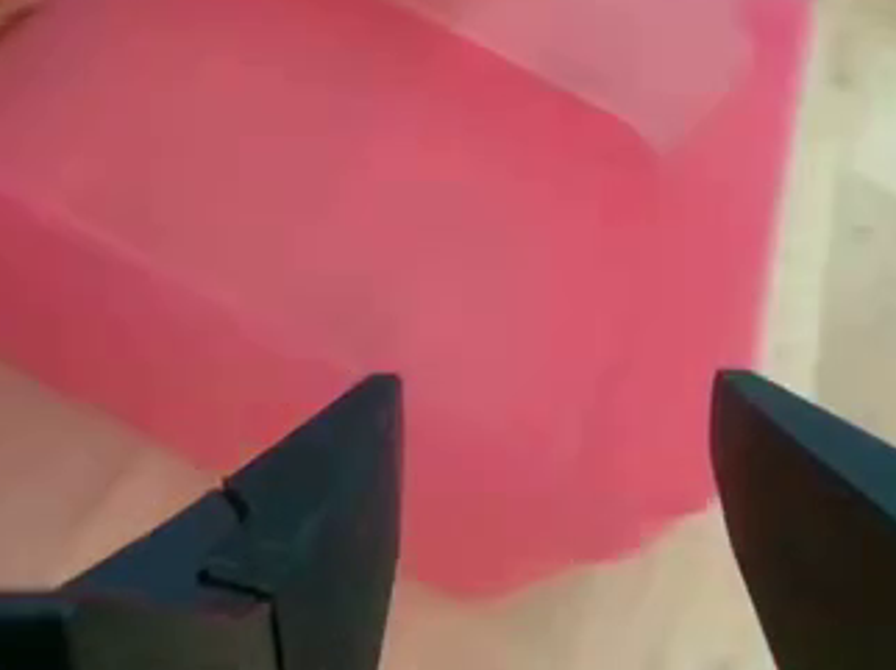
**Question:** Looking at this frame, how far are the fingertips from the pink tray at x=407, y=154 (centimeters)? Digits only.
**Answer:** 15.0

